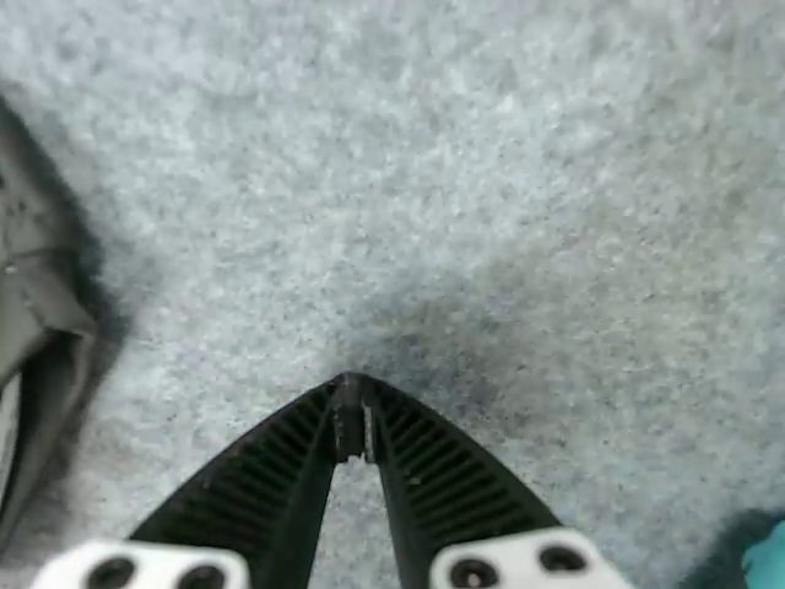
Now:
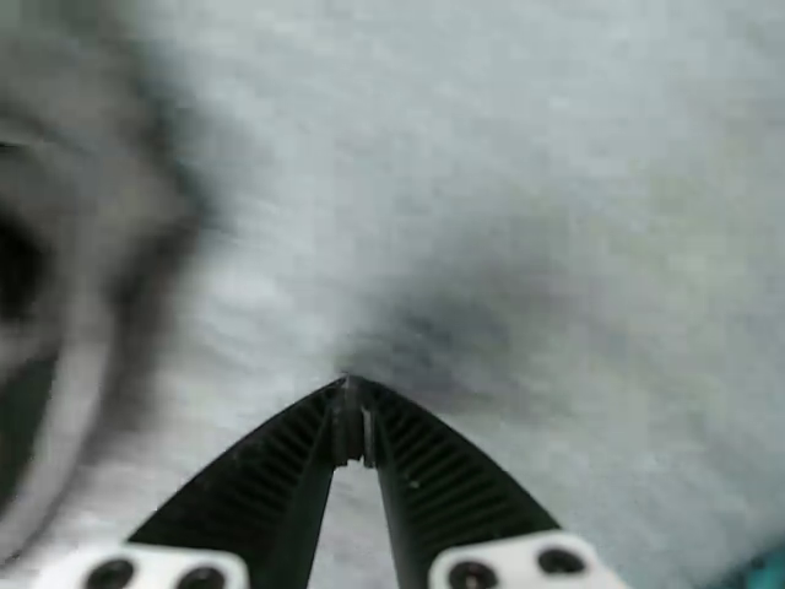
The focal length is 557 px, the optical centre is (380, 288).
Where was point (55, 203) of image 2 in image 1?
out of view
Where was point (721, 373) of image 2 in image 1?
[588, 422]
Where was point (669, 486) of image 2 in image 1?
hidden
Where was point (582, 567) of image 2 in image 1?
on the gripper
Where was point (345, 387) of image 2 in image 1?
on the gripper
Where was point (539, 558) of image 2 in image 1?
on the gripper
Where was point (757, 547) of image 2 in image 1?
out of view
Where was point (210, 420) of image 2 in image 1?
[110, 518]
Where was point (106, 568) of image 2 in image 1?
on the gripper
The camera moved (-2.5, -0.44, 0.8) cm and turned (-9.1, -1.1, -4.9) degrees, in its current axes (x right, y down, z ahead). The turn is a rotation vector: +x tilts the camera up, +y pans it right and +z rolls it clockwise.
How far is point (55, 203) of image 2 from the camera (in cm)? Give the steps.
Same point in image 1: out of view, so can't triangulate
Depth ≈ 10.2 cm
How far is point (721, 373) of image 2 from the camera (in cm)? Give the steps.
Same point in image 1: (588, 422)
Lens distortion: small
With the camera's turn undone = (588, 422) rotated by (9.1, 1.1, 4.9) degrees = (586, 349)
Parallax in x = 586 - 721 = -135 px
Pixels from centre = 586 - 380 = 206 px
Depth = (focal length · move right - pixels from centre · move ahead) / parallax = (557 · (-2.5) - 206 · 0.8) / (-135) = (-1392.5 - 164.8) / (-135) = -1557.3 / (-135) = 11.5 cm
